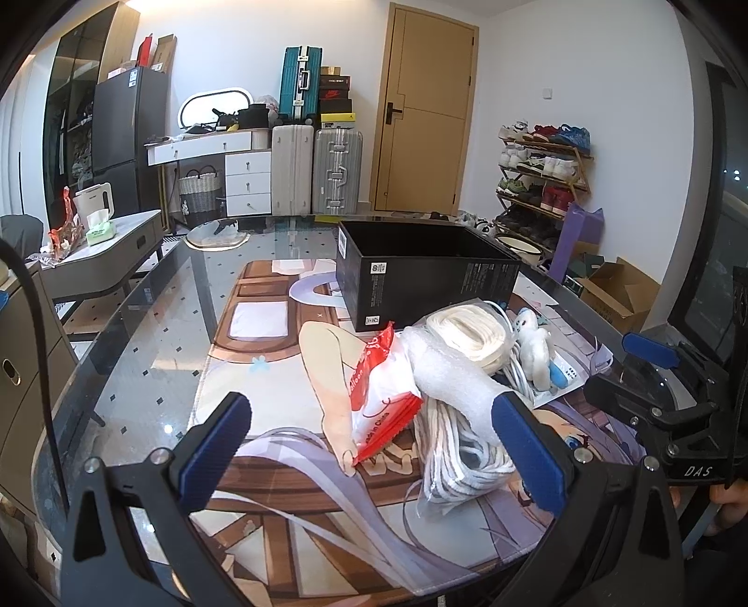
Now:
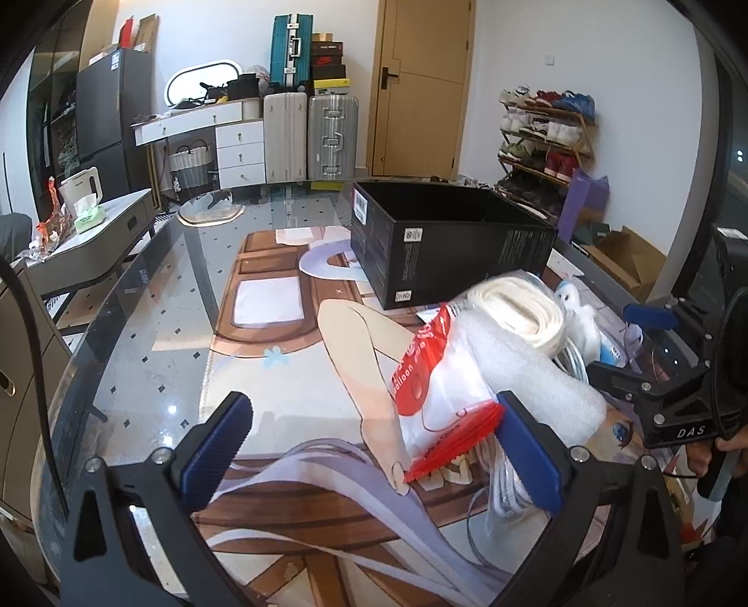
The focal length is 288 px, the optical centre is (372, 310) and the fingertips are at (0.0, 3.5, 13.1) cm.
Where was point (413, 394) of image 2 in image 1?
[361, 393]
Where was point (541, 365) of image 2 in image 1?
[472, 373]
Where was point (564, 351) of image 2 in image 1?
[508, 366]
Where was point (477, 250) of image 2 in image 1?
[439, 281]
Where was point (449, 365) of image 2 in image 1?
[387, 369]
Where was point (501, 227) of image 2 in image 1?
[459, 262]
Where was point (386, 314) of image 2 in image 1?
[357, 335]
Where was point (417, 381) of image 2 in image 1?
[364, 382]
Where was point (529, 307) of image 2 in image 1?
[476, 329]
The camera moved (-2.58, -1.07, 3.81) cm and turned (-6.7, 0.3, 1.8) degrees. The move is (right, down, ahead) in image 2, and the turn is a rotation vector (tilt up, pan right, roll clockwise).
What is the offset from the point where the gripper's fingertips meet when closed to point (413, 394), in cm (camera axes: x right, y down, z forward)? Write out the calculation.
In image 1: (361, 393)
Lens distortion: small
Without the rotation = (361, 393) rotated by (6.7, -0.3, -1.8) degrees = (362, 358)
Disparity in x = 362 - 413 = -51 px
Pixels from centre = 362 - 372 = -10 px
Depth = (focal length · move right - pixels from centre · move ahead) / disparity = (288 · (-2.58) - (-10) · 3.81) / (-51) = (-743.04 - (-38.1)) / (-51) = -704.94 / (-51) = 13.8 cm
Right of the camera ≈ 2.0 cm
Down from the camera ≈ 4.2 cm
Offset = (right, down, depth) - fingertips = (2.0, 4.2, 13.8) - (0.0, 3.5, 13.1) = (2.0, 0.7, 0.7) cm
Between the fingers? maybe
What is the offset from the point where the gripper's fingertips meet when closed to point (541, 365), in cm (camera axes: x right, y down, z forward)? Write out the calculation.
In image 1: (472, 373)
Lens distortion: too large to triangulate
Depth ≈ 11.6 cm
Right of the camera ≈ 7.9 cm
Down from the camera ≈ 2.5 cm
Offset = (right, down, depth) - fingertips = (7.9, 2.5, 11.6) - (0.0, 3.5, 13.1) = (7.9, -1.0, -1.5) cm
Between the fingers? no
